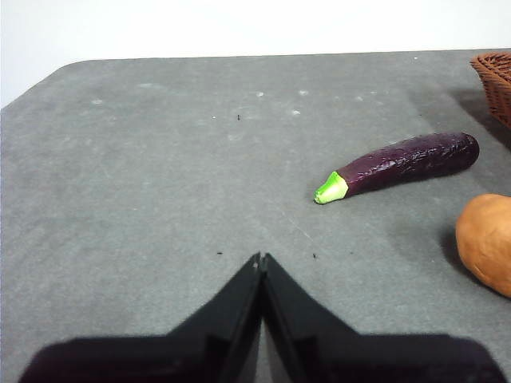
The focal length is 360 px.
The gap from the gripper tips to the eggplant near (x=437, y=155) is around 26.4 centimetres.
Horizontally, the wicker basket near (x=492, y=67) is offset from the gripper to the right.
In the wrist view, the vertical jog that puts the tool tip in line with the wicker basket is 6.0 centimetres up.
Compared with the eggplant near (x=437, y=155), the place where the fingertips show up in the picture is lower.
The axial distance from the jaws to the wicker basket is 32.9 centimetres.
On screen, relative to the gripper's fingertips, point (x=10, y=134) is higher.
